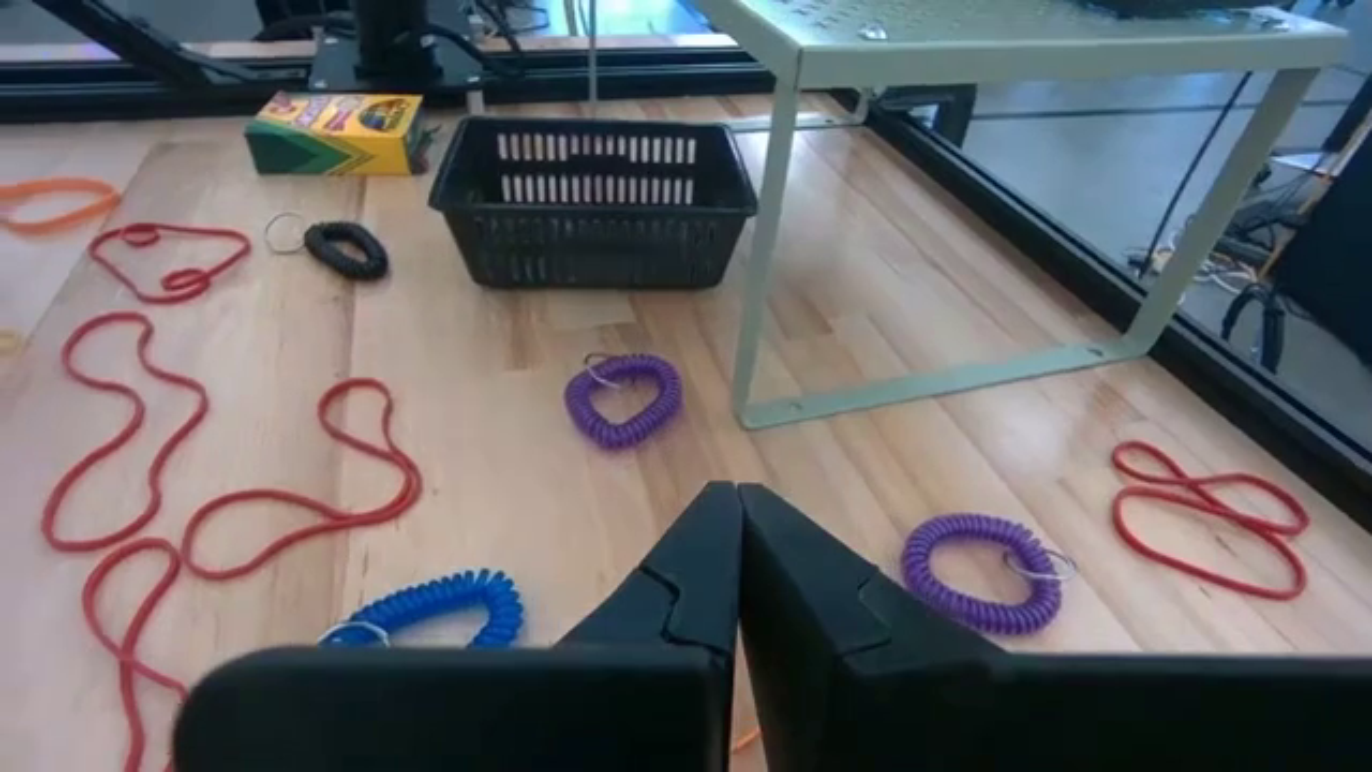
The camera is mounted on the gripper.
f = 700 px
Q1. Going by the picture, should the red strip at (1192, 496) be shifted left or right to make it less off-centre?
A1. left

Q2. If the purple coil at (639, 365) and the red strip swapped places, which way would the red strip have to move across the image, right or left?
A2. left

